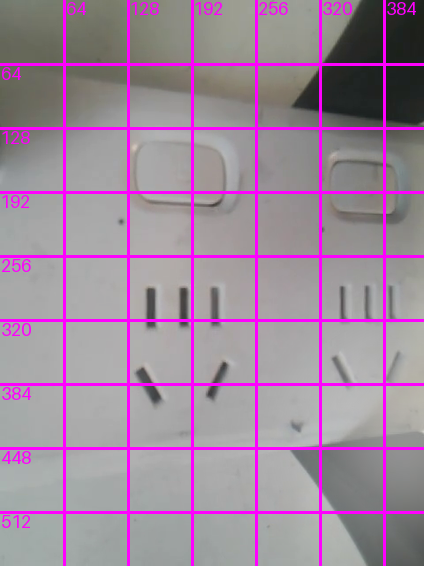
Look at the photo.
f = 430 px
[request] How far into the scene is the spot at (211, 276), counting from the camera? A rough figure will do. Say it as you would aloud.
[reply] six centimetres
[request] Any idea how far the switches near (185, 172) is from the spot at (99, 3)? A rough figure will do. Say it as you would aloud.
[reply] six centimetres
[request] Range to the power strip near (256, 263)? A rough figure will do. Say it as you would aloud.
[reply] seven centimetres
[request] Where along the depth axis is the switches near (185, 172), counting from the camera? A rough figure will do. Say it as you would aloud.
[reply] six centimetres
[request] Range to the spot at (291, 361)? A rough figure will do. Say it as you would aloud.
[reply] seven centimetres
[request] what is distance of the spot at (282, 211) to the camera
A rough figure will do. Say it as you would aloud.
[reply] seven centimetres
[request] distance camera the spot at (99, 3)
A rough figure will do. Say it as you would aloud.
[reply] nine centimetres
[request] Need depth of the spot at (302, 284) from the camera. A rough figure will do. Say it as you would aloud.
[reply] seven centimetres
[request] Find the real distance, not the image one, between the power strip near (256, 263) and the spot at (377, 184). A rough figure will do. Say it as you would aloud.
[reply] three centimetres
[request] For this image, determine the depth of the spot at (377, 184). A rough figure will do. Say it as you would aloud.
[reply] eight centimetres
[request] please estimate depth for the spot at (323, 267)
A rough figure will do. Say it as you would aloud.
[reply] seven centimetres
